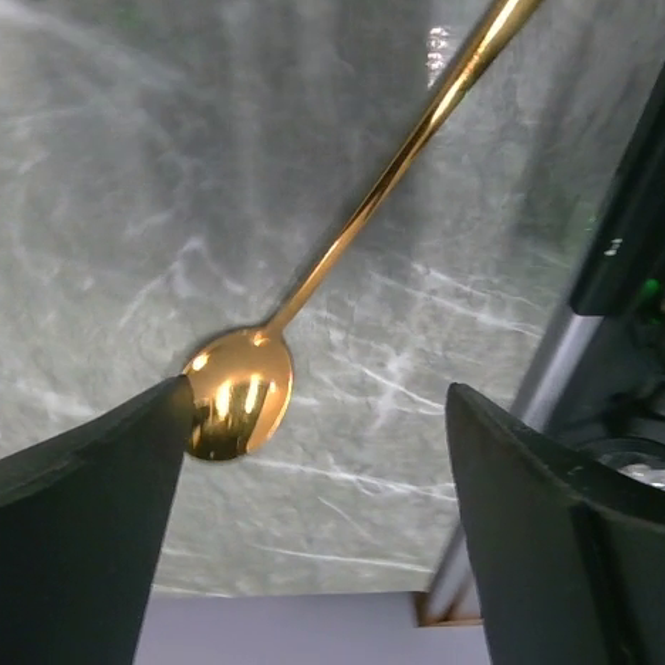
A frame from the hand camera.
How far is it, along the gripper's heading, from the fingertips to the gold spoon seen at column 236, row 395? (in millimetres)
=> 22
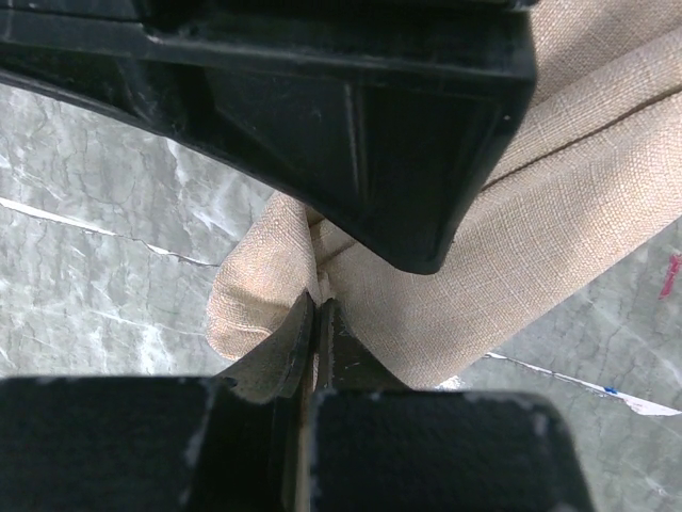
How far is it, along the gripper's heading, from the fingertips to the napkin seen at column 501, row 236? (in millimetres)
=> 8
